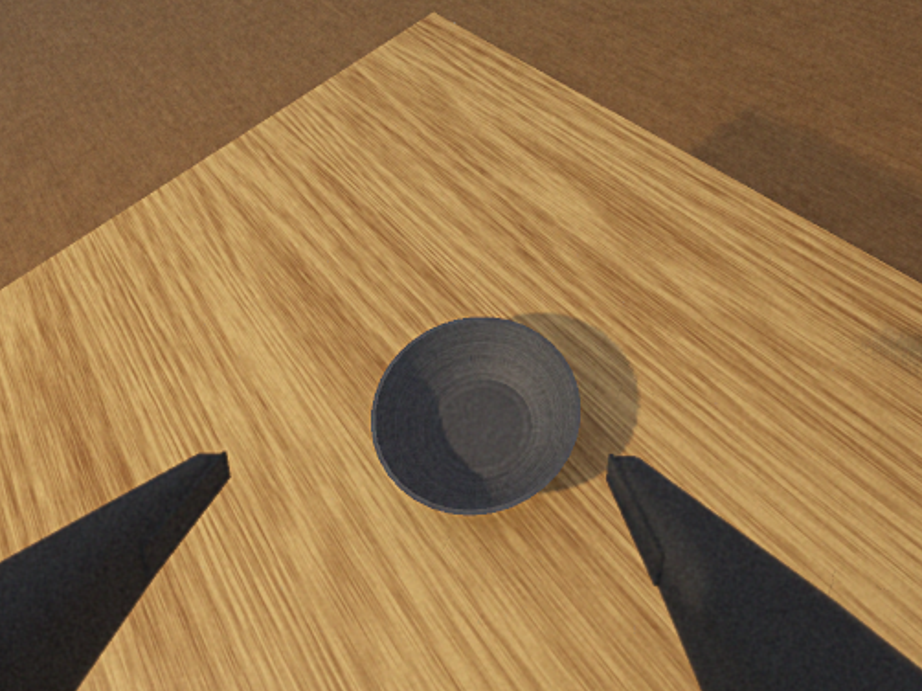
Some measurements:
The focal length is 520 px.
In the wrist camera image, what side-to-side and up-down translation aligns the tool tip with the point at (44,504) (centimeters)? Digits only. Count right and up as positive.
-30.5, -17.9
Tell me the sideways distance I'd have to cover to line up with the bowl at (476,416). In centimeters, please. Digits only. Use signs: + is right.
+1.8
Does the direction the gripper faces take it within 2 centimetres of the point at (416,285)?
no
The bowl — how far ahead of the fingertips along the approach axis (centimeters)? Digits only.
23.0
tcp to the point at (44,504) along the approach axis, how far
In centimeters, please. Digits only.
23.4
